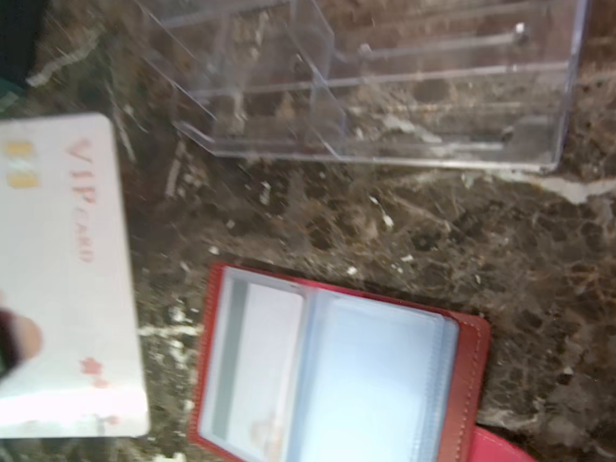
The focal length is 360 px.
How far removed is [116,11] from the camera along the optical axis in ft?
1.140

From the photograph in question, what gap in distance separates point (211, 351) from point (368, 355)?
103 mm

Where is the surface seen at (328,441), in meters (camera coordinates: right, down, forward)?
(0.010, 0.094, 0.163)

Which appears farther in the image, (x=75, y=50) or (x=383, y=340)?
(x=75, y=50)

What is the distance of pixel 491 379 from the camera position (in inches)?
5.43

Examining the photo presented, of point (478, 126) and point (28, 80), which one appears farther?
point (28, 80)

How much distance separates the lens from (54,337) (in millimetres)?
106

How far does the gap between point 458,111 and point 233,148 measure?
0.453ft

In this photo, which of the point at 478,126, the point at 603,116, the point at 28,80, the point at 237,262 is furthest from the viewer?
the point at 28,80

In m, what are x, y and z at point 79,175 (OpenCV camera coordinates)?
(-0.060, -0.013, 0.103)

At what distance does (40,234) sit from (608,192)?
185 mm

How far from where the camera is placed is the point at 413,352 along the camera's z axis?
14.9 cm

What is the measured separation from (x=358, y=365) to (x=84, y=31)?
1.268 ft

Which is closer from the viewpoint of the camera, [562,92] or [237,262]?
[562,92]

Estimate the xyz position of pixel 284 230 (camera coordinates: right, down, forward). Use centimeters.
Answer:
(-1.3, 0.1, 21.0)

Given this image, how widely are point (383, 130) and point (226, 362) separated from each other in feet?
0.479

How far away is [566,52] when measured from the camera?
0.473ft

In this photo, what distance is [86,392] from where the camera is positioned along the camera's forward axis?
0.345ft

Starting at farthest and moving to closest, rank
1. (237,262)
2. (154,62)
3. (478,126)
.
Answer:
(154,62) > (237,262) > (478,126)

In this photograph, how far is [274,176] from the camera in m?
0.220

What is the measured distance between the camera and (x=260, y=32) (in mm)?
242

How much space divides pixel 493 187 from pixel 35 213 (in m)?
0.159

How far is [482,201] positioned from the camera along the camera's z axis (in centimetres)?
15.2
